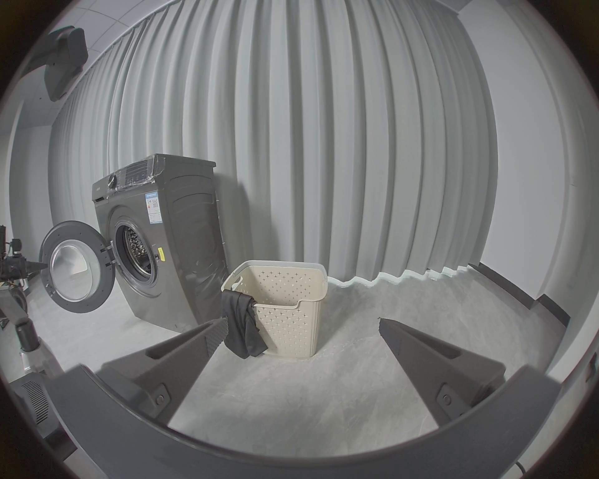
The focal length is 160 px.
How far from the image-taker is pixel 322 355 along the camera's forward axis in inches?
24.35

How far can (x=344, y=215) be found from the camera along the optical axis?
0.985 metres

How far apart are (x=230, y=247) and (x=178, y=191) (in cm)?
56.8

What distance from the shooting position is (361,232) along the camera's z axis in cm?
104.5

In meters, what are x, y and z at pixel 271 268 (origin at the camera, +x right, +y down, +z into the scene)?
(-0.132, 0.137, 0.746)

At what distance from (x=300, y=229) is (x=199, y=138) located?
900 millimetres

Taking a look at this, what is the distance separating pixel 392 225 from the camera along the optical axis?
1016 mm

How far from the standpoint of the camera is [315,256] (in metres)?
1.067

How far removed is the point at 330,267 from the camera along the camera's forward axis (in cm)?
112.6

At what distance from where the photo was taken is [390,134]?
0.779 meters

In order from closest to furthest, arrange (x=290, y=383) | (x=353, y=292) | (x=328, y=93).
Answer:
(x=290, y=383) → (x=328, y=93) → (x=353, y=292)

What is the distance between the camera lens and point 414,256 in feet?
3.602

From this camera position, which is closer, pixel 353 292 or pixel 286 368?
pixel 286 368

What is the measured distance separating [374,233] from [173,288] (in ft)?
3.757

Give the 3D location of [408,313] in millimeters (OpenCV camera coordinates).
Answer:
(637, 440, 794)

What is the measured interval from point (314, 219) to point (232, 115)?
0.851 metres

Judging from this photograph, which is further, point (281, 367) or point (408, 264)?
point (408, 264)

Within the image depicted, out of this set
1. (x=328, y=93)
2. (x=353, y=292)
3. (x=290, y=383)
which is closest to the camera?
(x=290, y=383)

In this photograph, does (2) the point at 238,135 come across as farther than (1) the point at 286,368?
Yes

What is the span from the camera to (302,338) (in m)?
0.552

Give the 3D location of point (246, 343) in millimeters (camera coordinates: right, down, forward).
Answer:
(-195, 383, 514)

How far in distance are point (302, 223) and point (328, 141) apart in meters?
0.526

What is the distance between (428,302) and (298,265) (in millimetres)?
906
